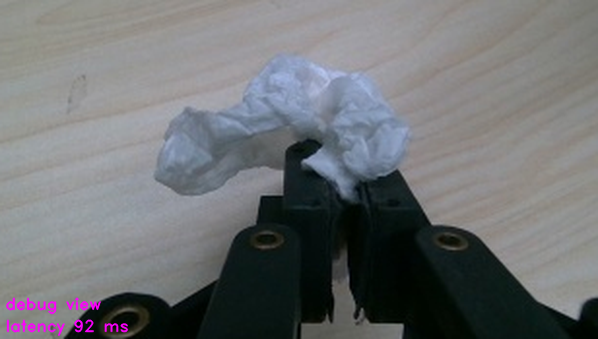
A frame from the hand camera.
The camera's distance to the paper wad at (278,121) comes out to 10 cm.
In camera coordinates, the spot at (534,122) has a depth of 16 cm.
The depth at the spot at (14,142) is 14 cm.
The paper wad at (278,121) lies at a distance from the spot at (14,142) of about 10 cm.
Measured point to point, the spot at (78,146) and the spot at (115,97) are 2 cm apart.
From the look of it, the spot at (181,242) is 13 cm from the camera.
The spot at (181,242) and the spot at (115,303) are 7 cm apart.
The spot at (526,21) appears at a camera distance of 18 cm.
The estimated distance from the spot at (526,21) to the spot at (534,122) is 5 cm.
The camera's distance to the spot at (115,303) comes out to 6 cm.
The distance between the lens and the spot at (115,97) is 15 cm.
